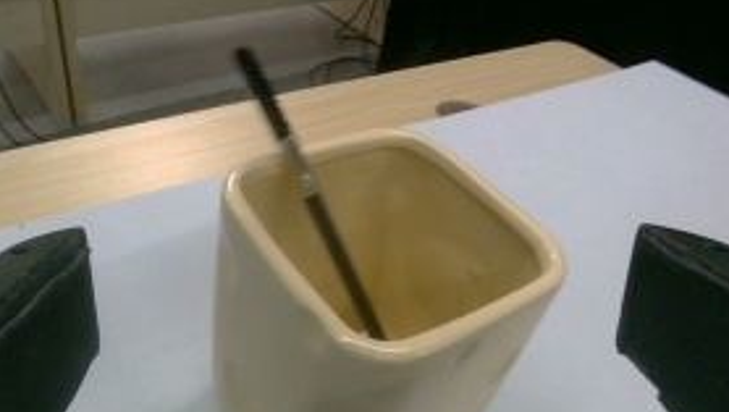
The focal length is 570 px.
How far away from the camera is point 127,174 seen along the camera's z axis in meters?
0.35

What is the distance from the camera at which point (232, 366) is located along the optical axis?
185 millimetres

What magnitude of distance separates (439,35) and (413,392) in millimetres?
1471

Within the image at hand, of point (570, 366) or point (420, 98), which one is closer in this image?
point (570, 366)

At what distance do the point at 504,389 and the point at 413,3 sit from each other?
1.29m

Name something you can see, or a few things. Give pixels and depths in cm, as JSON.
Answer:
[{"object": "thin black brush", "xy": [308, 195], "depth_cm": 18.8}]

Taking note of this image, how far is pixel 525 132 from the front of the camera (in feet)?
1.47

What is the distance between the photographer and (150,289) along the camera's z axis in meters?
0.26

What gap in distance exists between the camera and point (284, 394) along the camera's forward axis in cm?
15.4

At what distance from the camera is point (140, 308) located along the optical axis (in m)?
0.25

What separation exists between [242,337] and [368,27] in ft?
6.58

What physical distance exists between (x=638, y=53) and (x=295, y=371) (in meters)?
1.20

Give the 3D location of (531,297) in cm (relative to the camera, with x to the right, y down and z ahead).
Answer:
(4.2, 2.4, 15.2)

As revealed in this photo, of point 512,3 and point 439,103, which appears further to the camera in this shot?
point 512,3

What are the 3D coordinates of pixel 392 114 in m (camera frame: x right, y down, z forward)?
(0.021, -0.075, 0.472)

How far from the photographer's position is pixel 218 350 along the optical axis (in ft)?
0.63

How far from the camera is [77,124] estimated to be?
1.40 meters

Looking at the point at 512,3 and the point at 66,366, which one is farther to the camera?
the point at 512,3
